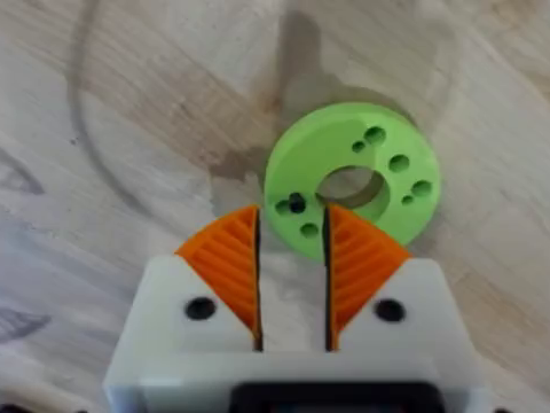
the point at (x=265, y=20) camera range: 187 mm
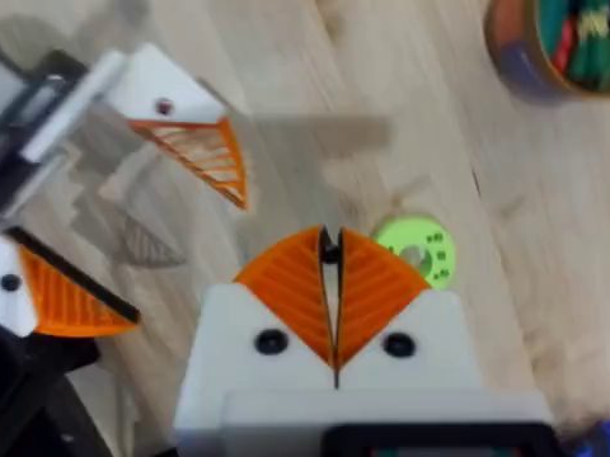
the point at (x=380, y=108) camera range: 438 mm
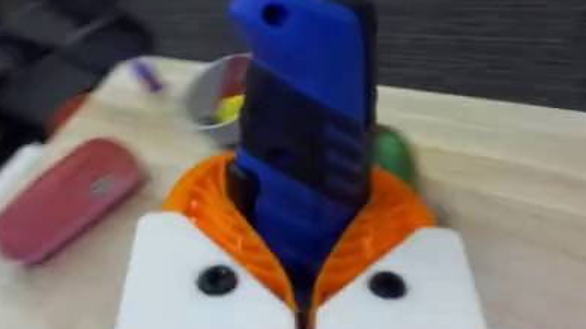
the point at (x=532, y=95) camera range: 1935 mm
